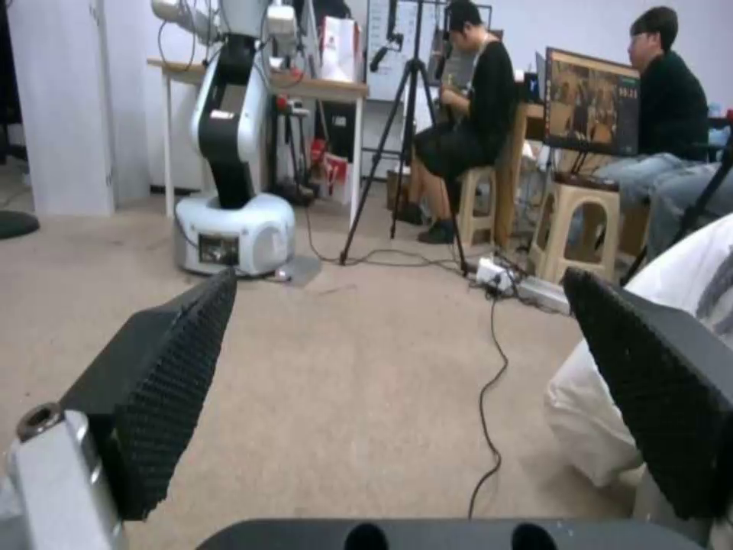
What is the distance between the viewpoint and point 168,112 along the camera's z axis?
207.6cm

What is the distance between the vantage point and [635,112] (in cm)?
186.4

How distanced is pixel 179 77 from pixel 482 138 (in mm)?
1744

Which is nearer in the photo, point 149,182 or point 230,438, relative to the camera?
point 230,438

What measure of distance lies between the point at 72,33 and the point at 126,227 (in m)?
0.73

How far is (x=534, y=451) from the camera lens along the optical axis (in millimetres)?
905

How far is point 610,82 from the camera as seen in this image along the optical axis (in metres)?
1.82

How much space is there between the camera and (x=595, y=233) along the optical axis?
1.77 meters

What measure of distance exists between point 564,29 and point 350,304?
357.8 centimetres

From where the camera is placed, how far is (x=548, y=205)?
1879 millimetres

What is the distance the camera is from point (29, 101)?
5.984ft

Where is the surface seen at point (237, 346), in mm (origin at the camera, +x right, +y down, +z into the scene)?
(-409, 175, 1165)

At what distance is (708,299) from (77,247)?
212.0 cm

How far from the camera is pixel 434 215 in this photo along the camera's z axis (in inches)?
92.68

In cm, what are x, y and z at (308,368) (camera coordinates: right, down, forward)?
(-17.6, 21.4, 110.5)

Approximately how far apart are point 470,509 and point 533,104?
1.93 metres

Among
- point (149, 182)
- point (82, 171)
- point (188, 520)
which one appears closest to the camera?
point (188, 520)

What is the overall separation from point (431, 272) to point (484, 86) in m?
0.93

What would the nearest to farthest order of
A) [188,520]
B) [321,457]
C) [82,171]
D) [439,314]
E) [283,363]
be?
1. [188,520]
2. [321,457]
3. [283,363]
4. [439,314]
5. [82,171]

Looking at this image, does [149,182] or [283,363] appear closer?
[283,363]

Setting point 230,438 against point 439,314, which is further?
point 439,314

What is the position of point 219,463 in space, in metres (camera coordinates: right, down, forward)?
(-0.314, 0.305, 0.786)

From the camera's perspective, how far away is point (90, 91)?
188.1cm
